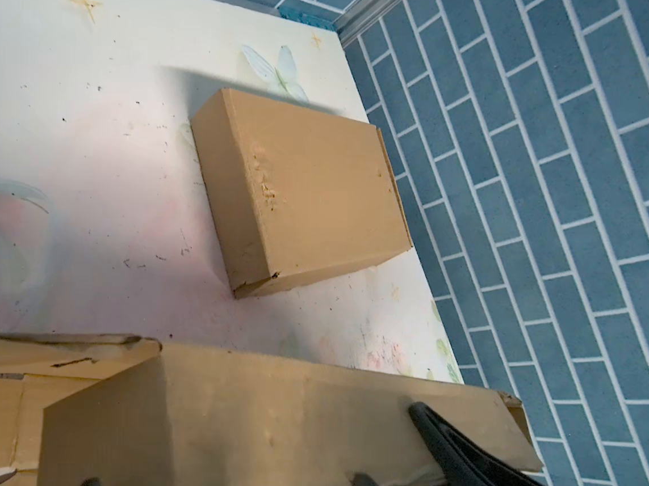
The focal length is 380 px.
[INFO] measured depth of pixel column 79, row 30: 28.8 cm
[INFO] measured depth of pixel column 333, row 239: 40.5 cm
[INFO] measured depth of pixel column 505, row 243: 70.3 cm
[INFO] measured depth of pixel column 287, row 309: 39.9 cm
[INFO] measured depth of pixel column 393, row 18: 71.7 cm
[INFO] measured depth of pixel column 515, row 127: 66.6 cm
